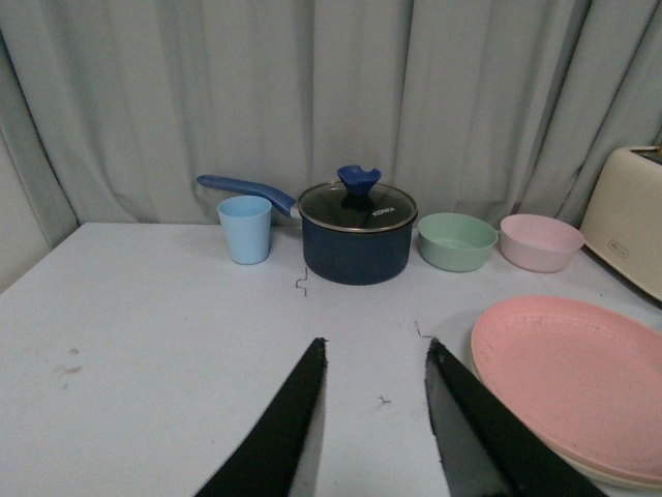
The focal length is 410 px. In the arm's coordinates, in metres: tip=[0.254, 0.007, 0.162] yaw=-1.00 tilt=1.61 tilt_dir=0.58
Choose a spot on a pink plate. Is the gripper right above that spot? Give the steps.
Pink plate: at (573, 367)
Where the gripper would land: below the image
Offset right in the image ≈ 0.258 m
Offset up in the image ≈ 0.250 m
Image right, in the arm's axes = (cos(yaw), sin(yaw)) = (cos(-1.00), sin(-1.00)) = (0.540, -0.841)
Image up, in the arm's axes = (-sin(yaw), cos(yaw)) = (0.841, 0.540)
Move = offset right × image right + offset up × image up = 0.258 × (0.540, -0.841) + 0.250 × (0.841, 0.540) = (0.350, -0.082) m
Target = tip + move = (0.254, 0.007) + (0.350, -0.082) = (0.604, -0.075) m
Distance to move = √(0.350² + (-0.082)²) = 0.359 m
Lined up (within 0.02 m)? 0.359 ≥ 0.02, so no
